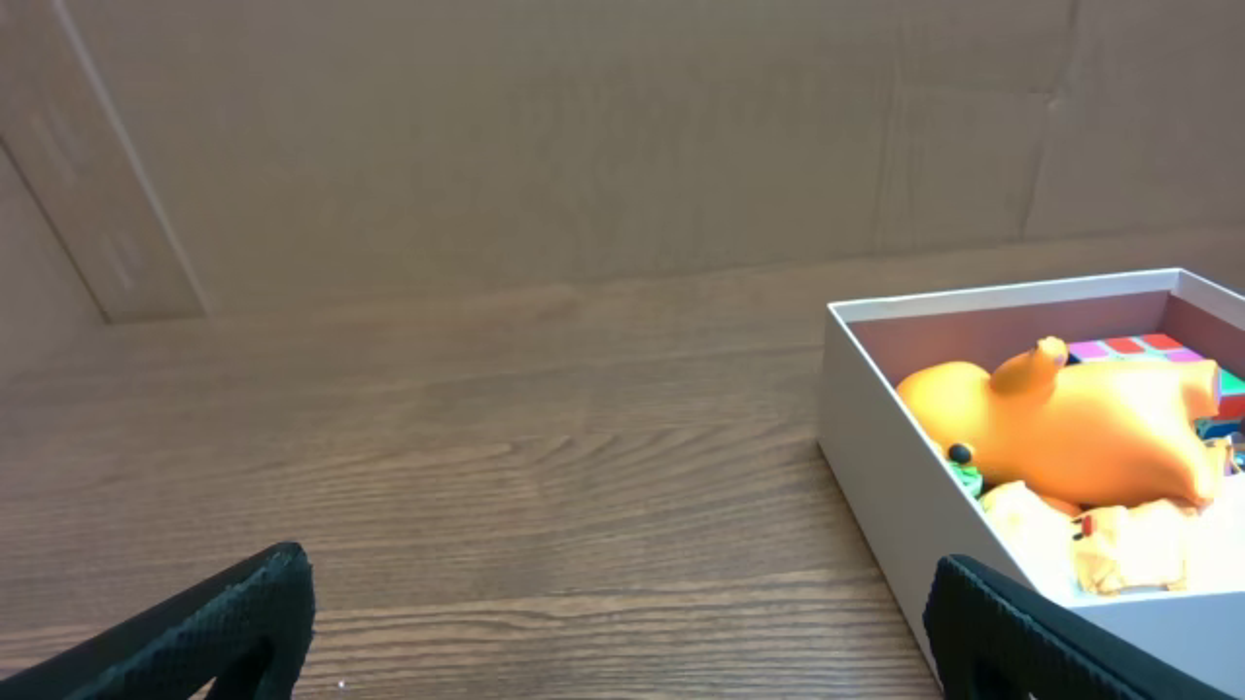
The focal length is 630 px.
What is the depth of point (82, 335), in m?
0.619
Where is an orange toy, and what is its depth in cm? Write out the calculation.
Position in the image: (1078, 428)
Endpoints: (1053, 498), (1072, 365)
Apparent span = sqrt((1072 - 1053)^2 + (498 - 365)^2) = 134 px
Real span: about 5.9 cm
Depth = focal length * real span / apparent span = 630 * 5.9 / 134 = 27.7 cm
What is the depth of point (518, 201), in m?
0.571
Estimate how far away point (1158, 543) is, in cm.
22.5
